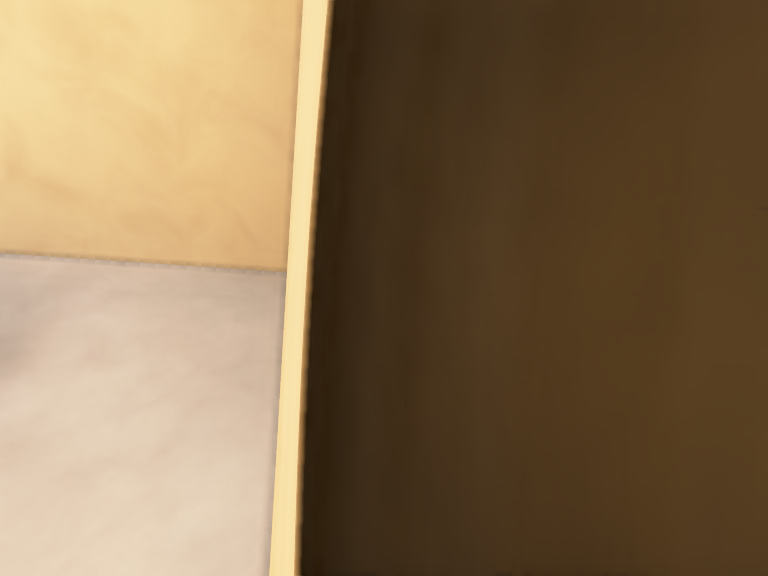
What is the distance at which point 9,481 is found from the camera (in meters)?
1.311

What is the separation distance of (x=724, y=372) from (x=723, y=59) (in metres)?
0.061

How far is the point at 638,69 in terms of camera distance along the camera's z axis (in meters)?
0.089

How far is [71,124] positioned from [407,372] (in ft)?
8.559

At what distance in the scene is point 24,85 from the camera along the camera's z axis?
6.016ft

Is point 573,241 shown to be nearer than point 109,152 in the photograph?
Yes

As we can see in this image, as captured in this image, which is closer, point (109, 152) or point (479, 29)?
point (479, 29)

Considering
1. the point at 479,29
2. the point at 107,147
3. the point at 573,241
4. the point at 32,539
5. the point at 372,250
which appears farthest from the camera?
the point at 107,147

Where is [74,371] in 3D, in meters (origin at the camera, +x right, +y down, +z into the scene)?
(-1.473, 0.397, 1.720)

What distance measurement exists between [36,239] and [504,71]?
310.1 centimetres

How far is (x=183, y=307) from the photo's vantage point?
221.7 centimetres

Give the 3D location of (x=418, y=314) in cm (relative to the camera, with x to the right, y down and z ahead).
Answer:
(2.2, 1.7, 22.6)

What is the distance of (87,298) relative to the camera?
212.0cm

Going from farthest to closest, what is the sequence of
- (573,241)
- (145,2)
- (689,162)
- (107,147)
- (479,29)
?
1. (107,147)
2. (145,2)
3. (479,29)
4. (573,241)
5. (689,162)

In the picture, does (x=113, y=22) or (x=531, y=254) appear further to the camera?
(x=113, y=22)

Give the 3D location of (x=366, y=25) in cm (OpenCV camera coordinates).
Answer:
(-2.3, -33.9, 46.7)

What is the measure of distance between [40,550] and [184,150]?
192.6 centimetres

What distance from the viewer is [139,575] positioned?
3.849 ft

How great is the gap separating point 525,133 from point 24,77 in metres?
2.700

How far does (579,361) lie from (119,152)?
265.8 cm

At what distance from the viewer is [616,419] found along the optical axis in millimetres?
90

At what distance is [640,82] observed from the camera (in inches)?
3.49

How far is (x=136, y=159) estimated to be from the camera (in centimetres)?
211.9
